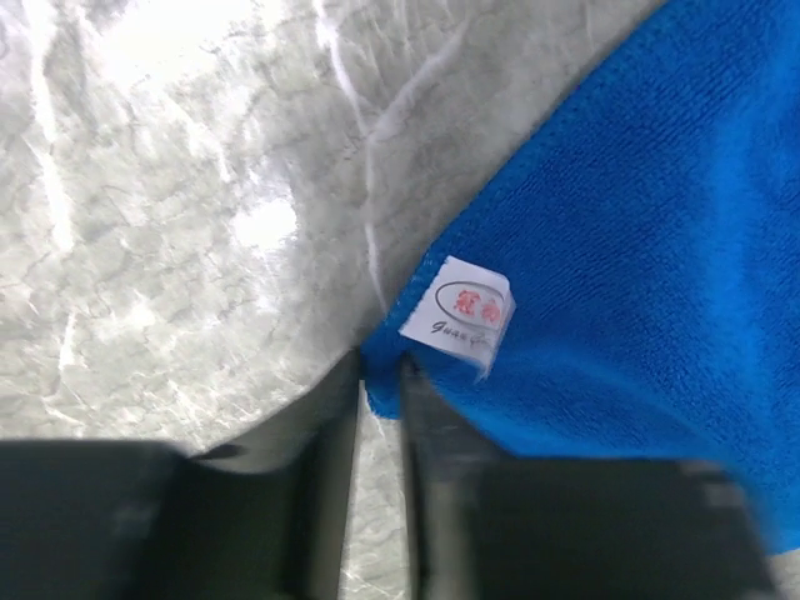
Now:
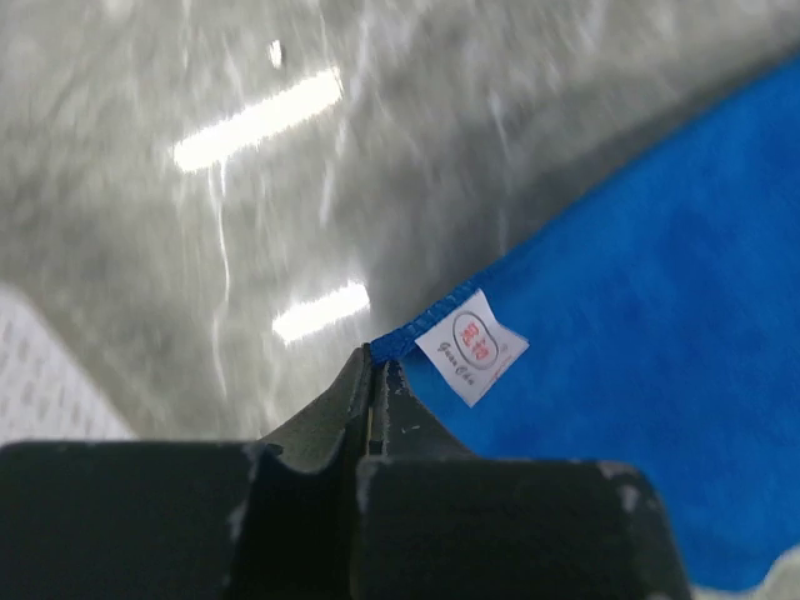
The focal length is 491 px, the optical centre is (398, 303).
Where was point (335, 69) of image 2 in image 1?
out of view
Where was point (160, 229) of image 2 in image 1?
out of view
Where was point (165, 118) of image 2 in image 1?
out of view
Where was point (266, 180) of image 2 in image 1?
out of view
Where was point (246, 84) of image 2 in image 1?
out of view
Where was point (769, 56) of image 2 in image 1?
out of view
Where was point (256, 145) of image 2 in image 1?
out of view
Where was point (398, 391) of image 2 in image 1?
on the gripper
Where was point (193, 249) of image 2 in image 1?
out of view
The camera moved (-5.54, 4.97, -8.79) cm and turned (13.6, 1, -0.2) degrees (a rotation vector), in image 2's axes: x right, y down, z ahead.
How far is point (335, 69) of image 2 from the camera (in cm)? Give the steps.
Same point in image 1: out of view, so can't triangulate
Estimated depth ≈ 18.8 cm
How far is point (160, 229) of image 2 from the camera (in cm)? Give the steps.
Same point in image 1: out of view, so can't triangulate
Estimated depth ≈ 20.9 cm
